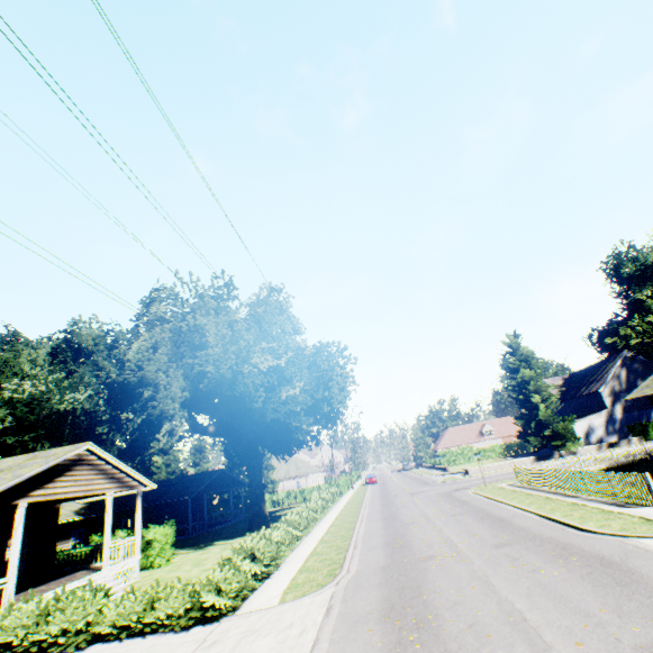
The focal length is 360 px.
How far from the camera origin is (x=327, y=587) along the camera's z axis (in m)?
12.1

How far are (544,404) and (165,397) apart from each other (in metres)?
42.0

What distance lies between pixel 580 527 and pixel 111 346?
38.0m

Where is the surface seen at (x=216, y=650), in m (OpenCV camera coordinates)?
(-2.73, 8.05, 9.09)

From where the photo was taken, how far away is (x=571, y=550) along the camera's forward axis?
1120 cm

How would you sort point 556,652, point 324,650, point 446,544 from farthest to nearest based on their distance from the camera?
point 446,544, point 324,650, point 556,652

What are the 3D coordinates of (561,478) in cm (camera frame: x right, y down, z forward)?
(1380, 896, 2103)

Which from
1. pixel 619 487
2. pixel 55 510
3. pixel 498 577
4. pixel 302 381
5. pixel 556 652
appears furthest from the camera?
pixel 302 381

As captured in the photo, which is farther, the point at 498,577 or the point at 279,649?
the point at 498,577

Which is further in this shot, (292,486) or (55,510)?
(292,486)

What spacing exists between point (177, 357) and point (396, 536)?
19.6 metres

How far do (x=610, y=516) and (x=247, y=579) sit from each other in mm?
13836

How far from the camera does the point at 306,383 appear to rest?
28.7 metres

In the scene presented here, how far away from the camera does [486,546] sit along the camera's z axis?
1336cm

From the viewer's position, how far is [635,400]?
45.6 meters

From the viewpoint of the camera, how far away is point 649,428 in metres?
41.4

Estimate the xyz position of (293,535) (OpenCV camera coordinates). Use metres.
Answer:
(-1.76, 11.35, 19.66)

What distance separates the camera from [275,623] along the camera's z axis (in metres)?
9.98

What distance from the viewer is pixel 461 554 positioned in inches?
511

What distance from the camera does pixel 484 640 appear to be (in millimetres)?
7178

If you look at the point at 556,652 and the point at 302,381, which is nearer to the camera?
the point at 556,652

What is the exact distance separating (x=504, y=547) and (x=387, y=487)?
3885 centimetres

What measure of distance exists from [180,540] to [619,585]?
35675 mm
